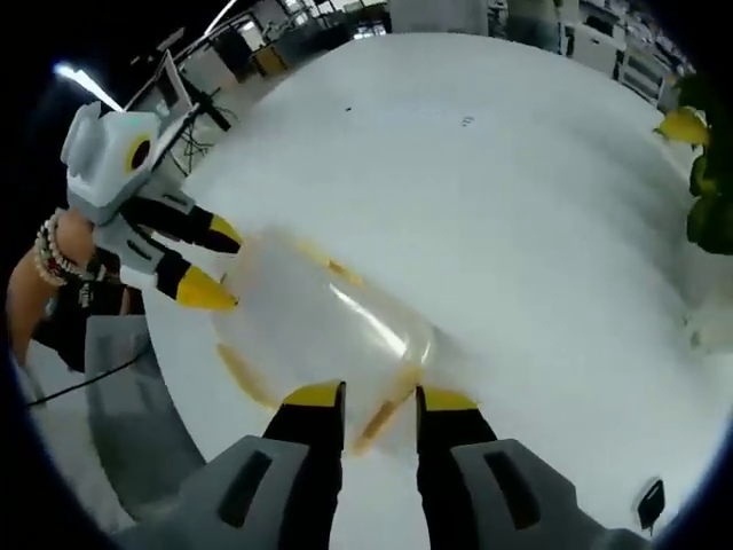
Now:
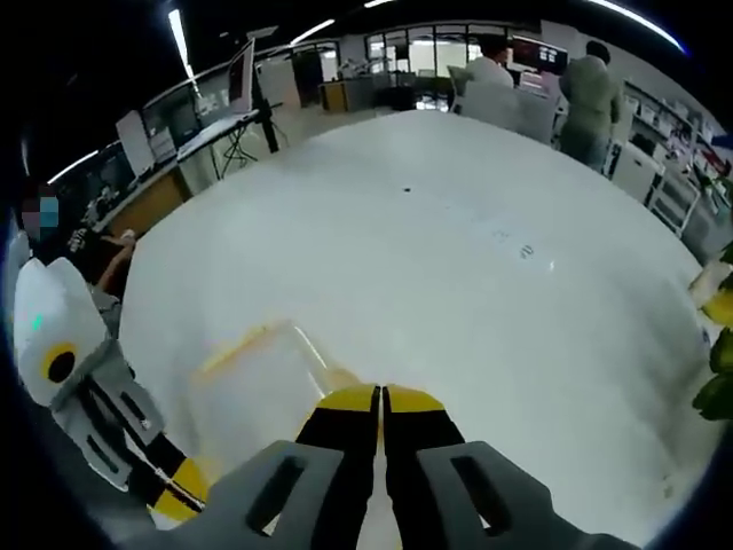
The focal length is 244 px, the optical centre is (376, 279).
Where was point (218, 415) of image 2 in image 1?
[248, 349]
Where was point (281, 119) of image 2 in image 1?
[223, 101]
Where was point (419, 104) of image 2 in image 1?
[357, 36]
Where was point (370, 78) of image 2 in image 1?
[298, 30]
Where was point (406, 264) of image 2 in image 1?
[365, 163]
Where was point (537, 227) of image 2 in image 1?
[482, 102]
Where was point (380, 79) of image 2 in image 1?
[309, 27]
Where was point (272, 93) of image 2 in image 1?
[206, 84]
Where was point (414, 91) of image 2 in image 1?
[346, 26]
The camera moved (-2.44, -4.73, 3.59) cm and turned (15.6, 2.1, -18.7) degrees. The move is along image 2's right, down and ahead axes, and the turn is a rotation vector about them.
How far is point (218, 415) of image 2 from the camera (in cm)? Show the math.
Same point in image 1: (248, 349)
Lens distortion: too large to triangulate
Estimated depth ≈ 17.5 cm
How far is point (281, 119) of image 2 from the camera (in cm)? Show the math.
Same point in image 1: (223, 101)
Lens distortion: too large to triangulate
Estimated depth ≈ 445.9 cm
